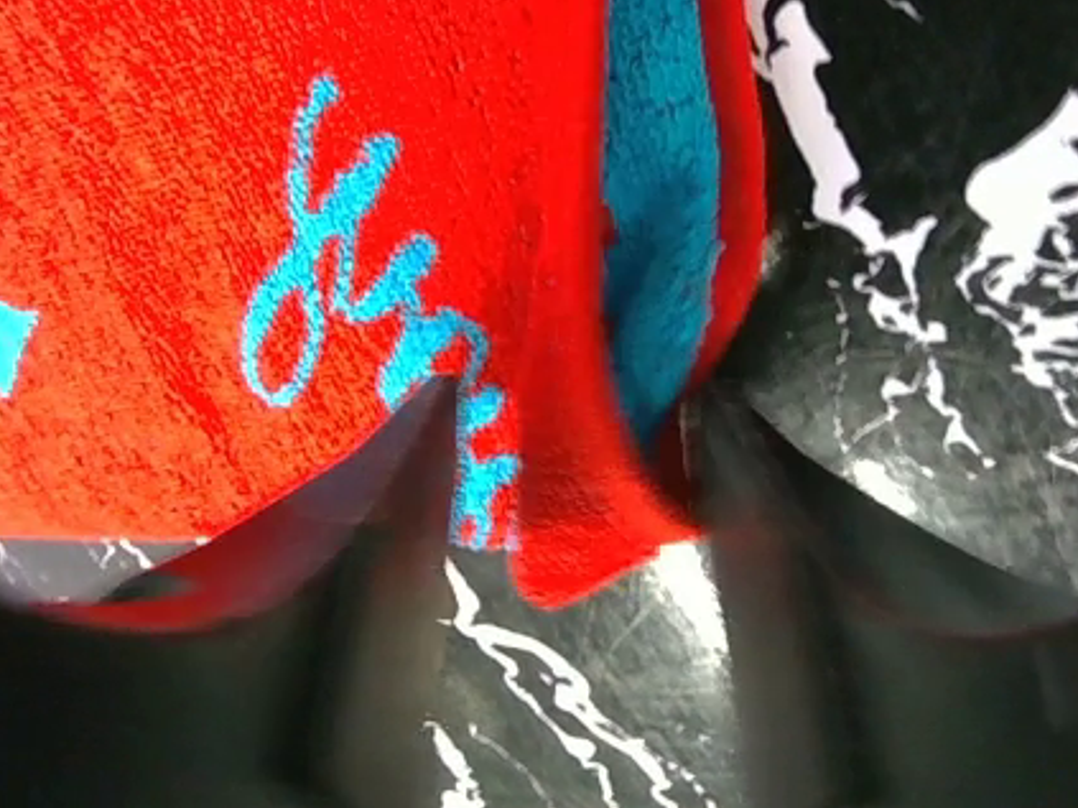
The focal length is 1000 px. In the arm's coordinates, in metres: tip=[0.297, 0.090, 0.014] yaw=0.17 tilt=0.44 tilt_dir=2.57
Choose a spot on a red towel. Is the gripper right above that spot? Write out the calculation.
Red towel: at (184, 70)
Going straight down, the gripper lands at: (576, 401)
Error right in the picture ~ -0.057 m
Error up in the picture ~ 0.046 m
Picture right, in the arm's axes = (cos(yaw), sin(yaw)) = (cos(0.17), sin(0.17)) = (0.986, 0.169)
Picture up, in the arm's axes = (-sin(yaw), cos(yaw)) = (-0.169, 0.986)
Move = error right * picture right + error up * picture up = -0.057 * (0.986, 0.169) + 0.046 * (-0.169, 0.986) = (-0.064, 0.036) m
New position = tip + move = (0.297, 0.090) + (-0.064, 0.036) = (0.233, 0.126) m
Distance to move = sqrt((-0.064)**2 + 0.036**2) = 0.073 m
Lined up (within 0.02 m)? 0.073 >= 0.02, so no
